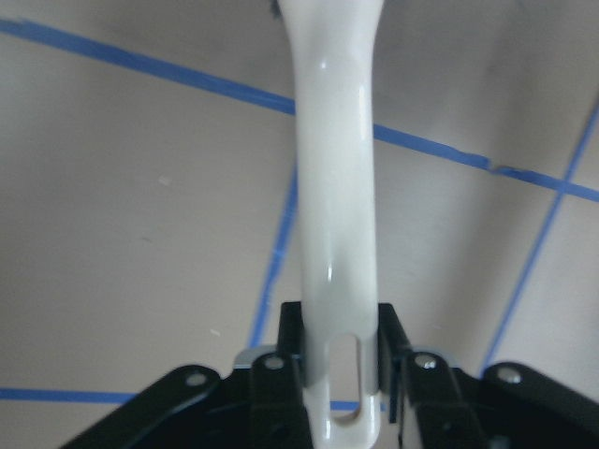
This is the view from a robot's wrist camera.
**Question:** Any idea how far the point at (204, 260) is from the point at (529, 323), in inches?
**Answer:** Roughly 12.8 in.

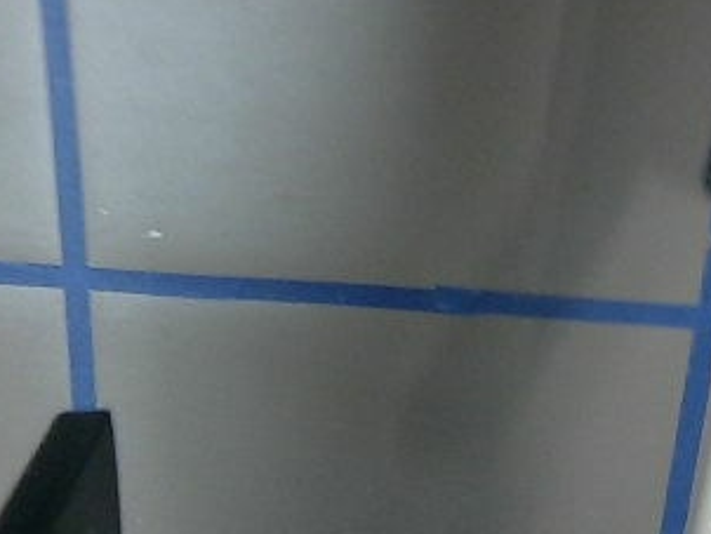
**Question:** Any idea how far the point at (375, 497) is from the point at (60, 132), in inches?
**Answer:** Roughly 7.6 in.

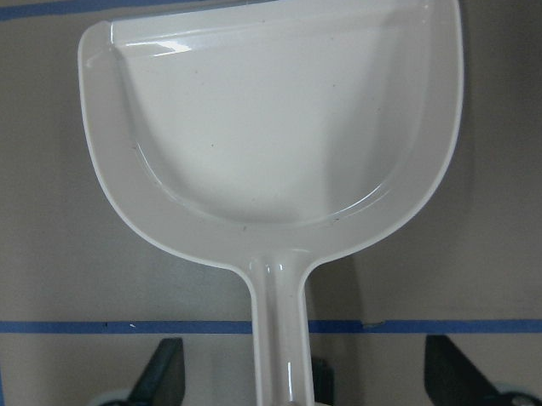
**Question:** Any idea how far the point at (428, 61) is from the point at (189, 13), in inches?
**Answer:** Roughly 6.3 in.

